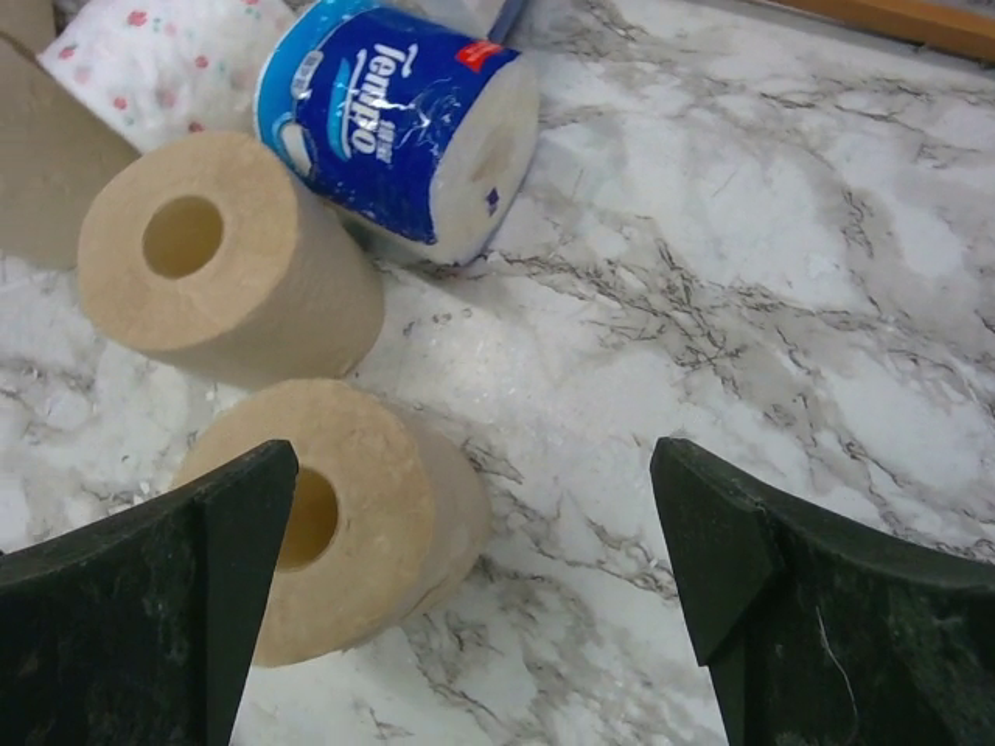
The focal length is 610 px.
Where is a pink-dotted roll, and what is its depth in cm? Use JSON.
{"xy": [164, 69], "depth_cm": 31.9}
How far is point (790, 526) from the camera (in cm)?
8.9
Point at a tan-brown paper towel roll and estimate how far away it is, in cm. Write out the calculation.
Pixel: (219, 271)
Opposite edges: (151, 357), (310, 194)
Apparent size = sqrt((310 - 151)^2 + (357 - 194)^2) = 228 px
Actual size ≈ 10.1 cm
Depth = focal length * actual size / apparent size = 610 * 10.1 / 228 = 27.0 cm
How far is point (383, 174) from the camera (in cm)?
28.2
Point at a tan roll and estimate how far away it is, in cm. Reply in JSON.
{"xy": [59, 154], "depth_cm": 34.9}
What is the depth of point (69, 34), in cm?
32.6
